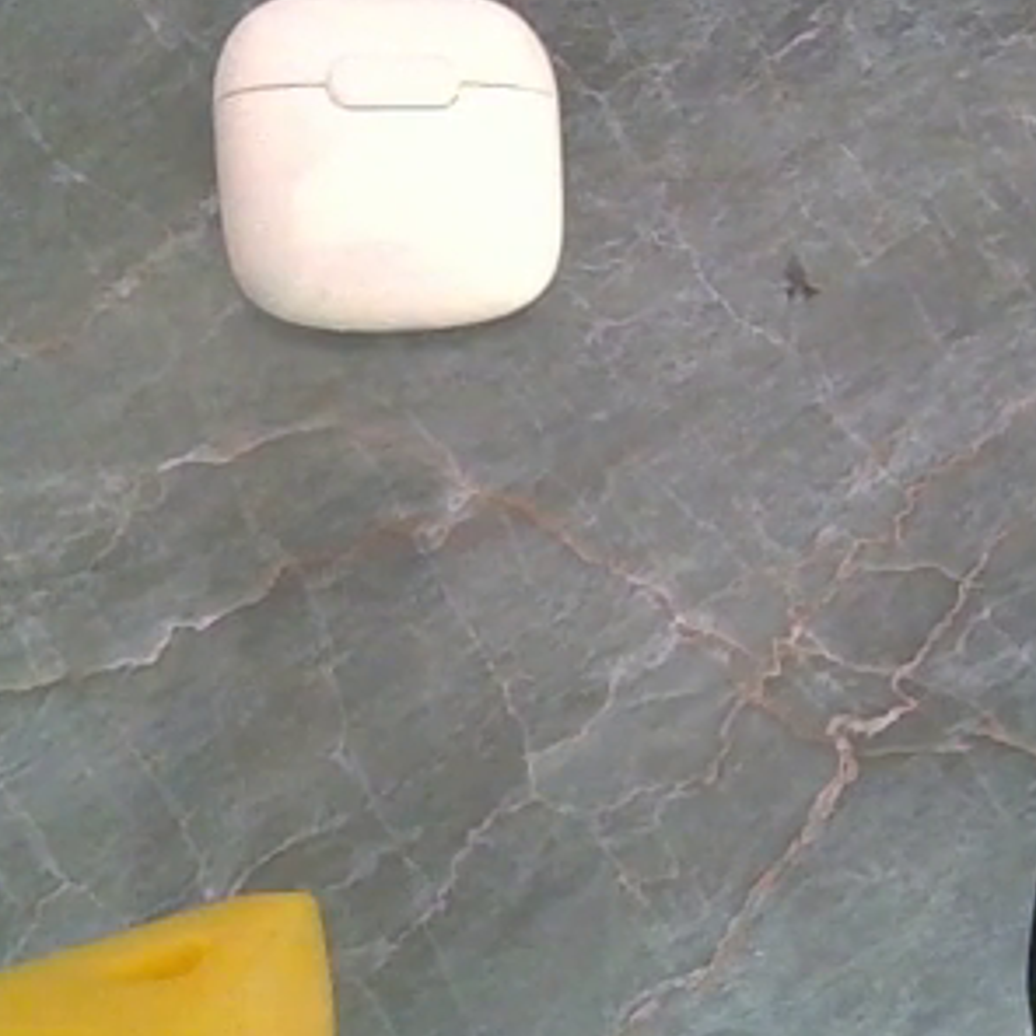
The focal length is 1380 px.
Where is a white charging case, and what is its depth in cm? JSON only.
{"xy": [390, 194], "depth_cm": 17.6}
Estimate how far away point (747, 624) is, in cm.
20.2
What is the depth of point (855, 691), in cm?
20.4
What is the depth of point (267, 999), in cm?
8.1
